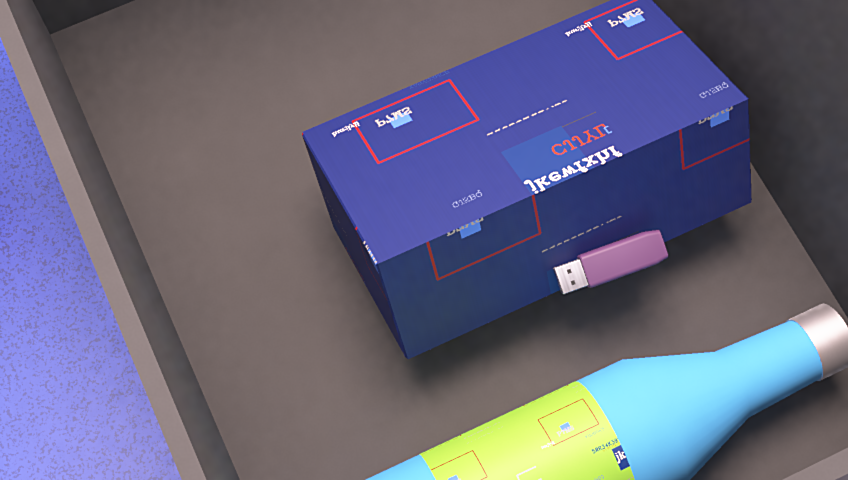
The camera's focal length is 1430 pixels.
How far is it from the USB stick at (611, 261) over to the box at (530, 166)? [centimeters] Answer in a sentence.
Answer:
The distance is about 5.8cm.
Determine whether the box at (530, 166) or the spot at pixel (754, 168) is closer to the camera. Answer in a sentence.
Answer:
The box at (530, 166) is closest.
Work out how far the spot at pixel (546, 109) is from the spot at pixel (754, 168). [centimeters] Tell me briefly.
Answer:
approx 13.2cm
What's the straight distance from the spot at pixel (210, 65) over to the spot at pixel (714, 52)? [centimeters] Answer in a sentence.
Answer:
The distance is about 25.2cm.
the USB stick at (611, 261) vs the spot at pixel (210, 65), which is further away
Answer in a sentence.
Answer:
The farther one is the spot at pixel (210, 65).
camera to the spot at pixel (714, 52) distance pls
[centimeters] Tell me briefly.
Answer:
Roughly 68.7cm from the viewpoint.
